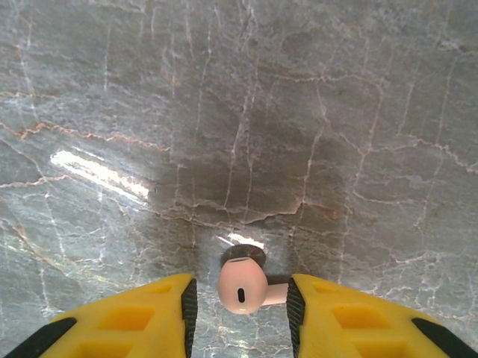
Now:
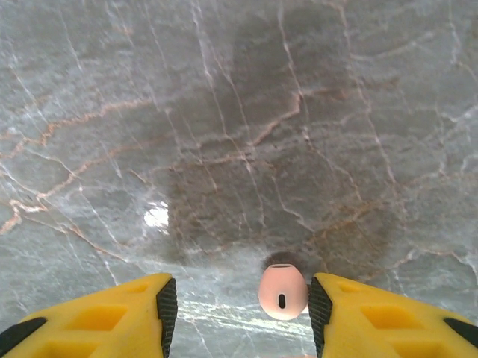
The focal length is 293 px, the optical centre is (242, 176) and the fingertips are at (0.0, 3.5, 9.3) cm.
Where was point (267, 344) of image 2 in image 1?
out of view
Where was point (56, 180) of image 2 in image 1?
[19, 177]
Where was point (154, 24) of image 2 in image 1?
[204, 90]
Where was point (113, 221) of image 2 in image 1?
[70, 236]
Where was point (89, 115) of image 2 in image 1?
[92, 135]
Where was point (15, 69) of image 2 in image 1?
[22, 52]
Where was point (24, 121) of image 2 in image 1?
[7, 106]
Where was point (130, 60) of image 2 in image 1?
[164, 107]
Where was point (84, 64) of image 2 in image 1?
[111, 87]
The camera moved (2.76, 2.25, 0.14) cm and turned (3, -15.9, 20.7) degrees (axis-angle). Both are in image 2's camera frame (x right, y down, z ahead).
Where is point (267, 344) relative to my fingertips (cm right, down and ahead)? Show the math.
Same point in image 1: out of view, so can't triangulate
Estimated depth ≈ 11.1 cm
Right of the camera = (x − centre x) × depth / focal length = (267 − 242) × 11.1 / 293 = 0.9 cm
Down from the camera = (y − centre y) × depth / focal length = (344 − 176) × 11.1 / 293 = 6.4 cm
Offset = (right, down, depth) − fingertips = (0.9, 6.4, 11.1) − (0.0, 3.5, 9.3) = (0.9, 2.9, 1.8) cm
Between the fingers? no
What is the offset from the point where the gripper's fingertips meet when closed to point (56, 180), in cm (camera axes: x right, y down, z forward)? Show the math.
Same point in image 1: (19, 177)
Lens distortion: small
Corrected for the turn = (19, 177) rotated by (-3, 15.9, -20.7) degrees = (139, 246)
Parallax in x = 139 − 56 = 83 px
Pixels from centre = 139 − 242 = -103 px
Depth = (focal length × move right − pixels from centre × move ahead) / parallax = (293 × 2.76 − (-103) × 0.14) / 83 = (808.68 − (-14.42)) / 83 = 823.1 / 83 = 9.9 cm
Right of the camera = (x − centre x) × depth / focal length = (56 − 242) × 9.9 / 293 = -6.3 cm
Down from the camera = (y − centre y) × depth / focal length = (180 − 176) × 9.9 / 293 = 0.1 cm
Offset = (right, down, depth) − fingertips = (-6.3, 0.1, 9.9) − (0.0, 3.5, 9.3) = (-6.3, -3.4, 0.6) cm
Between the fingers? no
